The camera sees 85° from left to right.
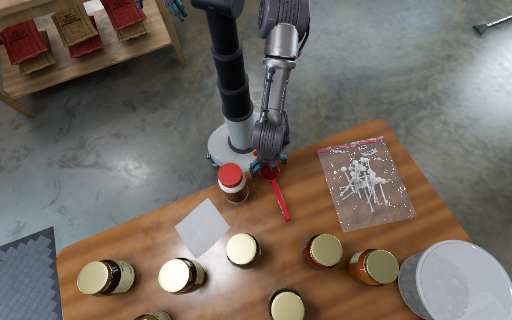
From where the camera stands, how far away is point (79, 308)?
64.6cm

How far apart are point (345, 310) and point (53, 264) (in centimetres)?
178.5

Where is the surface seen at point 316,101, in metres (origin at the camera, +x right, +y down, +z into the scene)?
(0.444, -0.429, 2.060)

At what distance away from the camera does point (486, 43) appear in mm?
2205

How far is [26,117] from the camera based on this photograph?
82.36 inches

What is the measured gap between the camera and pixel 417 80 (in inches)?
82.48

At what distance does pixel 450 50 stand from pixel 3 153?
3.42 metres

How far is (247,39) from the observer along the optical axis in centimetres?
232.9

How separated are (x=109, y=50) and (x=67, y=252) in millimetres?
1804

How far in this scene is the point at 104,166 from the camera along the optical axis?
192.6 cm

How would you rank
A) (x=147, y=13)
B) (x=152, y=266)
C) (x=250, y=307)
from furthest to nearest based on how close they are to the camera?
(x=147, y=13), (x=152, y=266), (x=250, y=307)

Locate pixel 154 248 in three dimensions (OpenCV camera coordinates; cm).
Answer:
(-25.0, 21.8, 69.2)

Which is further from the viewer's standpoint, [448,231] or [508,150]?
[508,150]

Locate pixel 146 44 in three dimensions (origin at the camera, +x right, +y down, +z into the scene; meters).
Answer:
(-0.802, -0.846, 2.058)

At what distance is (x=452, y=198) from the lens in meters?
1.74

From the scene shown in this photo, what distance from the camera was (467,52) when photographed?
2.18 metres

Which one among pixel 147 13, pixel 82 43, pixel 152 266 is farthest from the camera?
pixel 147 13

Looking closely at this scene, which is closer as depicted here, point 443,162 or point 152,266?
point 152,266

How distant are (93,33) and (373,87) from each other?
6.593 ft

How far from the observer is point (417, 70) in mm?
2131

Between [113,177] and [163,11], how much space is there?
3.743ft

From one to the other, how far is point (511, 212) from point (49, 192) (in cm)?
291.6

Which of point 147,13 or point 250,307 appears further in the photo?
point 147,13
